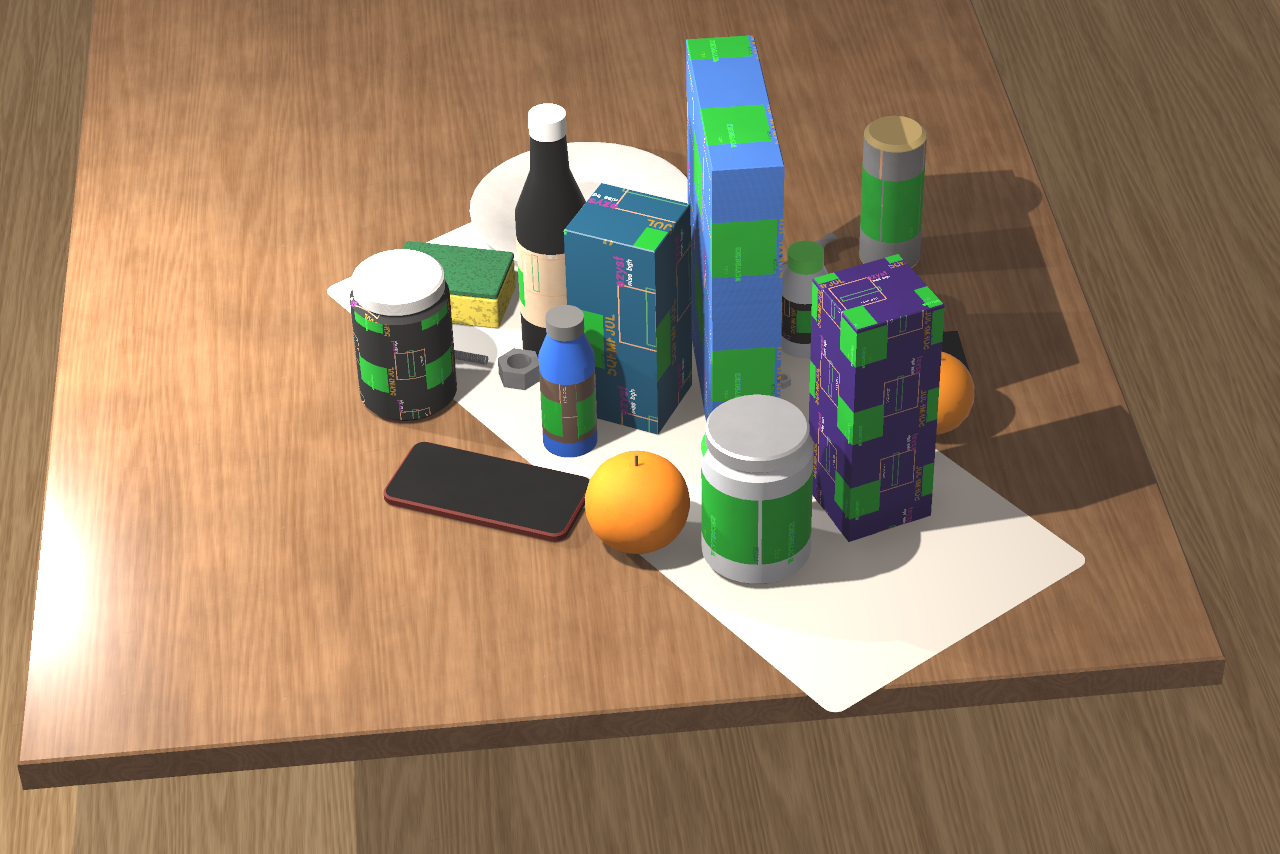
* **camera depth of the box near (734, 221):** 6.7 feet
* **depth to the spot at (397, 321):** 7.1 feet
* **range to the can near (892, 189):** 7.6 feet
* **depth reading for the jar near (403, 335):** 7.1 feet
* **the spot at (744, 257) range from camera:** 6.7 feet
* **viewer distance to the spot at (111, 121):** 8.5 feet
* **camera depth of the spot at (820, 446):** 6.9 feet
